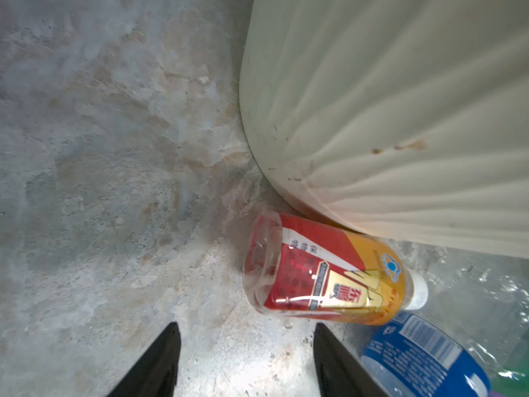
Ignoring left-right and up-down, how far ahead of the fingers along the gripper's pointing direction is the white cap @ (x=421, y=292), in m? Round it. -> Around 0.06 m to go.
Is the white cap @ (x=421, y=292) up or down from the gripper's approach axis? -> Shift down.
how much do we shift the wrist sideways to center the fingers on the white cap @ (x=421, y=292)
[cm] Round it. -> Just about 13 cm to the right.
